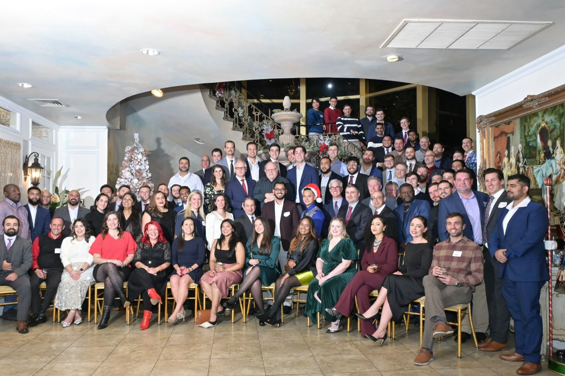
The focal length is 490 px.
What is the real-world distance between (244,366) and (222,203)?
8.17 ft

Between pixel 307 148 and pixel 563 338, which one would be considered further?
pixel 307 148

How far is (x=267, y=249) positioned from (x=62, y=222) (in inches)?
102

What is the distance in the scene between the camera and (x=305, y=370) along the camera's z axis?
396cm

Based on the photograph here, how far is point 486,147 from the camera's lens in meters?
6.27

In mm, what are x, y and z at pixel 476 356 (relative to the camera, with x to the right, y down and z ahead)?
(1767, 1535, 4423)

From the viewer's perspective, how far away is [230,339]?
16.1ft

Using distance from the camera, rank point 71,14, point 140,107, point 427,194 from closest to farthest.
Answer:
point 71,14, point 427,194, point 140,107

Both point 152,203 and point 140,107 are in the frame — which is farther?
point 140,107

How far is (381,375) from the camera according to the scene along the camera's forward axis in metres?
3.83

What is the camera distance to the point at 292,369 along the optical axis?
3.98 metres

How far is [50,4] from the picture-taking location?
12.4 feet

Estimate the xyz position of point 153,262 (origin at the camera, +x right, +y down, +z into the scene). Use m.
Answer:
(-1.54, 0.89, 5.75)

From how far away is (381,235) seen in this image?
5201 mm

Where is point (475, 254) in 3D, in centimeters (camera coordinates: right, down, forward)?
(180, 62, 453)

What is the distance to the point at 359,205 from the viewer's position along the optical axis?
5.88 m

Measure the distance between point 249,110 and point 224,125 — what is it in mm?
1966

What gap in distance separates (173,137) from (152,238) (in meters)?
5.47

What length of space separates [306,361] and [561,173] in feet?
10.2

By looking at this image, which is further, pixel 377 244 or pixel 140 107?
pixel 140 107

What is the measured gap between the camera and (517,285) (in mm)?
4090

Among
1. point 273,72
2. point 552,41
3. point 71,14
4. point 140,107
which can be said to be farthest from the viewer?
point 140,107

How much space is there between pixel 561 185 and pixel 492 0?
2080mm
